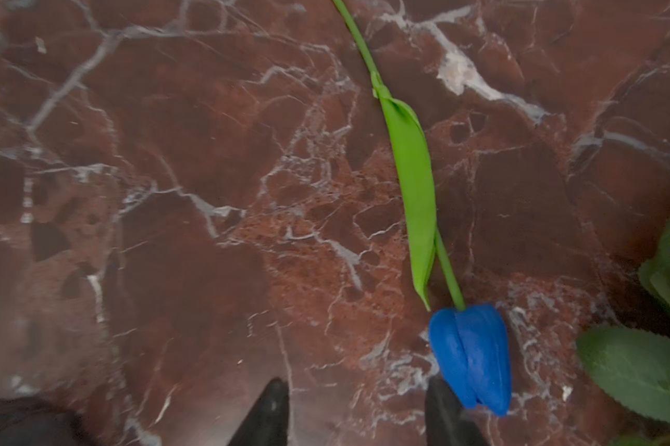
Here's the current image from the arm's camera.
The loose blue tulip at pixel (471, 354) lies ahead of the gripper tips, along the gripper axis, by 4.5 cm.
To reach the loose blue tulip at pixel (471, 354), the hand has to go right.
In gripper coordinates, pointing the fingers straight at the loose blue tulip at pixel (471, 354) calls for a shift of 5.0 cm right and 3.8 cm down.
